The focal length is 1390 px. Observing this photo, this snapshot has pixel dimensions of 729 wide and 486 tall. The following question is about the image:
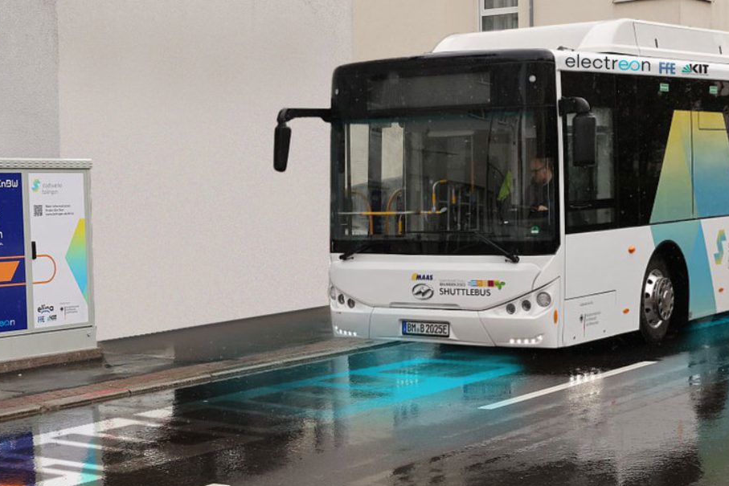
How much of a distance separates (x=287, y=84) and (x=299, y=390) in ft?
23.4

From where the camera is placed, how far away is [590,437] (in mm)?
9757

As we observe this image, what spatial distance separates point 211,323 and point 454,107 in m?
6.06

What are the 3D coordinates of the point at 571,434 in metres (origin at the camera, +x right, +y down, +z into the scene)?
(1.49, 1.38, 9.86)

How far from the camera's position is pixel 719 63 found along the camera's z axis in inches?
622

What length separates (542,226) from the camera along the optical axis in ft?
41.0

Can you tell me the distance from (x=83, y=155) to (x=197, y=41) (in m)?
2.38

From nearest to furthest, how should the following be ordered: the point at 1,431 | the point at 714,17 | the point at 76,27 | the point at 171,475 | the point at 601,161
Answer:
1. the point at 171,475
2. the point at 1,431
3. the point at 601,161
4. the point at 76,27
5. the point at 714,17

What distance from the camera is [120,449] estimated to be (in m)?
9.94

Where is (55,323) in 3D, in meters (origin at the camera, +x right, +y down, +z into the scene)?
(-3.10, 0.81, 14.04)

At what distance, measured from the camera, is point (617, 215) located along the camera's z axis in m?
13.5

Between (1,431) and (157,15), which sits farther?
(157,15)

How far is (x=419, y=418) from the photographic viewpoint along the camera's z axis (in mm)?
10730

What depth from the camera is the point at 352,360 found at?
47.1 feet

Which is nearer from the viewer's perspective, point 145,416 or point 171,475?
point 171,475

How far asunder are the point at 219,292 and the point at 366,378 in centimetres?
514

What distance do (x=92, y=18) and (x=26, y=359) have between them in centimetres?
439

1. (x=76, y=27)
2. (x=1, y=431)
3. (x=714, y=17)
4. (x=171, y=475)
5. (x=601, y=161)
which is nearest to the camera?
(x=171, y=475)

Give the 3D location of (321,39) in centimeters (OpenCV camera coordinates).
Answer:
(-58, -280, 1932)

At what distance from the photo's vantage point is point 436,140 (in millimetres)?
12821

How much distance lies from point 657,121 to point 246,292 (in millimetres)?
6301

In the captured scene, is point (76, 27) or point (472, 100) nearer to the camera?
point (472, 100)

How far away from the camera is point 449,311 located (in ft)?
42.1
